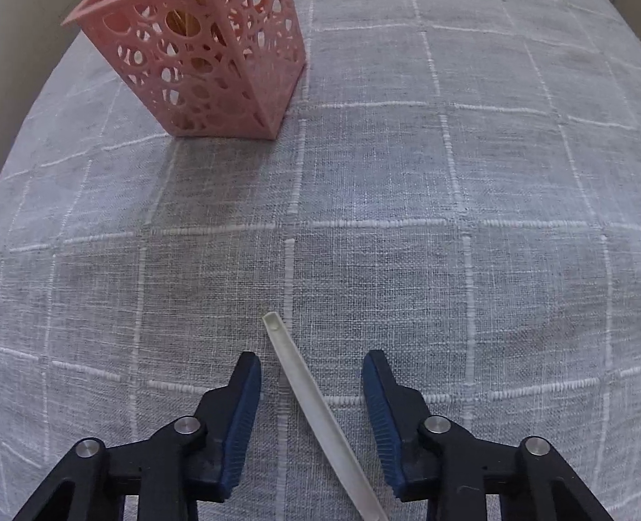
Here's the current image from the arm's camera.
How far does the camera sit from the grey checked tablecloth near (471, 198) in inches?
Approximately 4.8 inches.

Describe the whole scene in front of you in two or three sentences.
A grey cloth with a pattern of white lines covers the surface. A pink basket with round holes in its sides stands near the top left, and a thin, pale, stick-like object lies near the bottom centre. The two dark jaws of my gripper reach in from the bottom edge, on either side of the pale object.

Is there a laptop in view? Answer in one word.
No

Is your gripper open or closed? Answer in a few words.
It is open.

Is the surface at (309, 369) or the surface at (238, 415) the nearer one?
That's the surface at (238, 415).

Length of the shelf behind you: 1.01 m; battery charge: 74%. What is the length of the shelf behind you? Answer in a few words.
1.01 m

How far away from the viewer does the surface at (282, 19) sit in inches?
4.5 inches, roughly.

